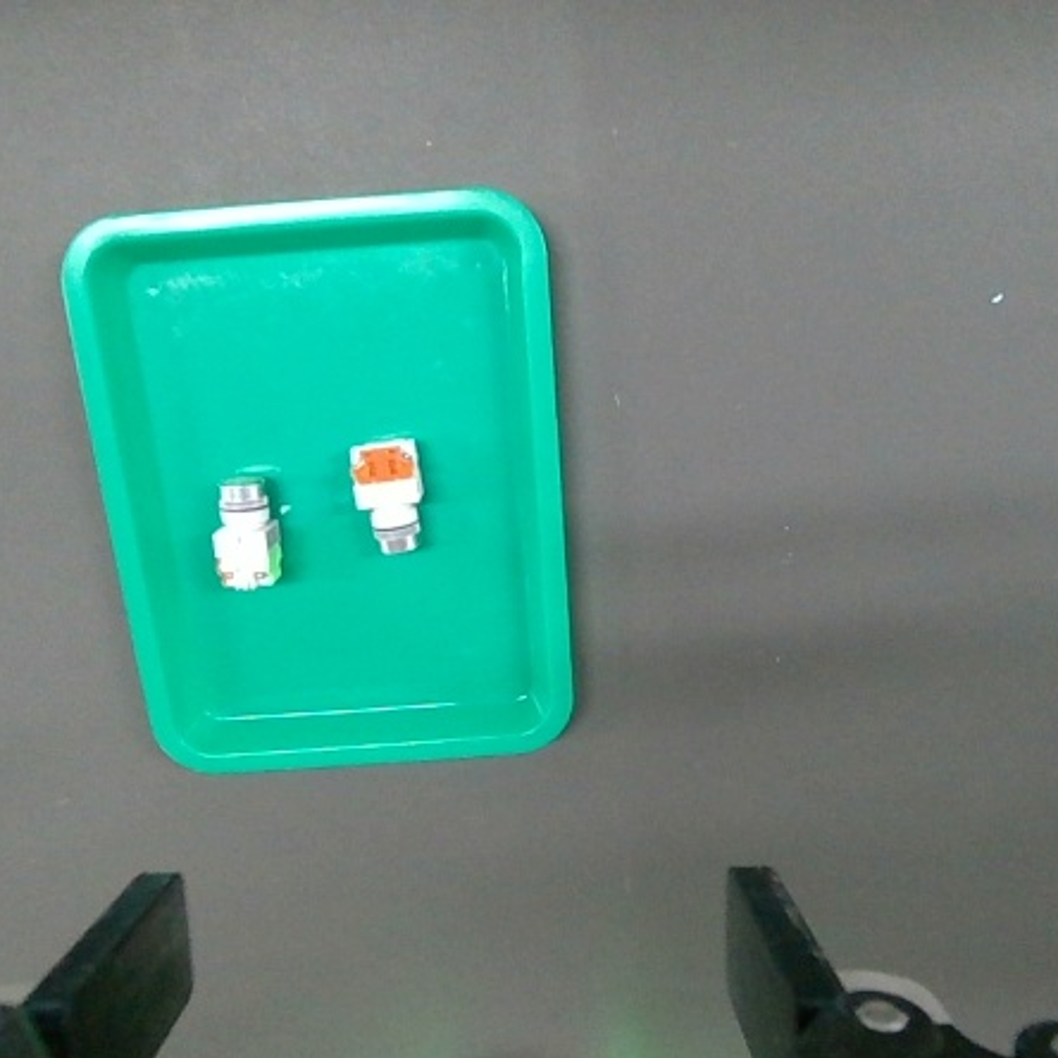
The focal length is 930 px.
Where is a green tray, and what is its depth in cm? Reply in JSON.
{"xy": [251, 339], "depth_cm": 53.3}
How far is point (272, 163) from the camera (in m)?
0.51
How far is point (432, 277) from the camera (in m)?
0.52
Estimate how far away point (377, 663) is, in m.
0.59
